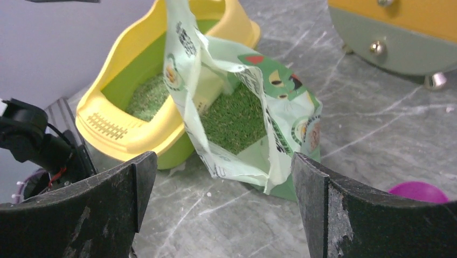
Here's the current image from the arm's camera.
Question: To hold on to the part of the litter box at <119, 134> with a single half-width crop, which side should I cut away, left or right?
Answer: Right.

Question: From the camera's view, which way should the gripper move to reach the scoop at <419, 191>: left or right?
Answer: Right.

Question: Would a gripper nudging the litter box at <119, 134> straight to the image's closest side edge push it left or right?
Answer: Left.

